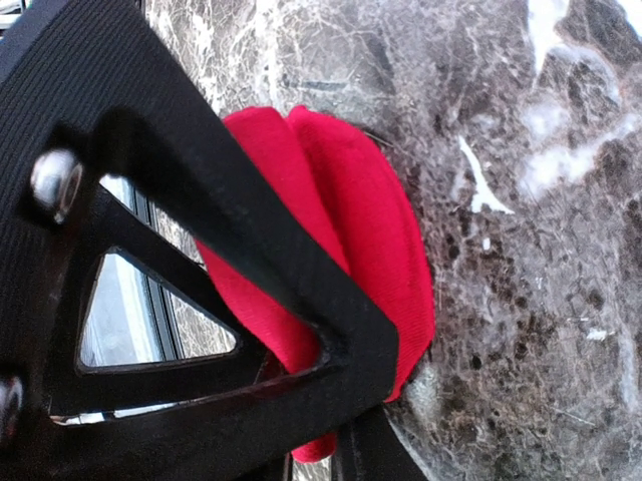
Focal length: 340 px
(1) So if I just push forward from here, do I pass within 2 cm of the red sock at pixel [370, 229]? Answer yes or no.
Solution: no
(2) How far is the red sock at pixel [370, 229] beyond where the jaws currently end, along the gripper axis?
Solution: 12 mm
